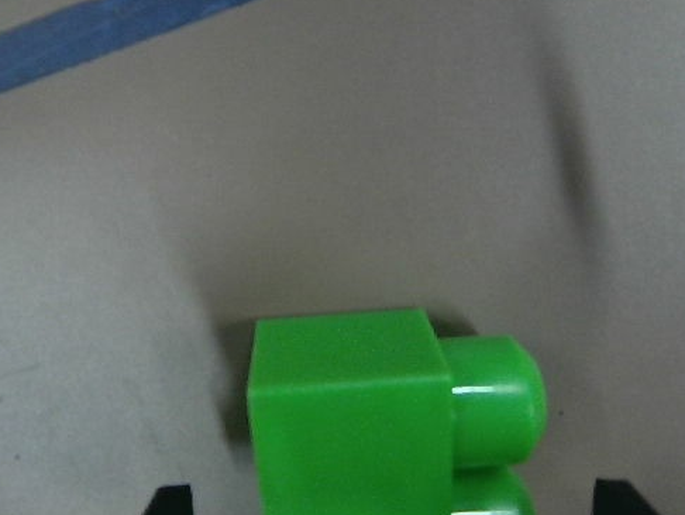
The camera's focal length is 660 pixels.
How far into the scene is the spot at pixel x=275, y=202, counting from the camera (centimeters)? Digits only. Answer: 14
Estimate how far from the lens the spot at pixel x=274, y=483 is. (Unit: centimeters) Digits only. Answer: 12
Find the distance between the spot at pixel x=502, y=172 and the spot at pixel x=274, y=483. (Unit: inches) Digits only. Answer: 3
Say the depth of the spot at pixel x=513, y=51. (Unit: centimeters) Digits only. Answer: 13
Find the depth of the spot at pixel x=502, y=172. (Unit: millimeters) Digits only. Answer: 139
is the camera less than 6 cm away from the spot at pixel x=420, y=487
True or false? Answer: False
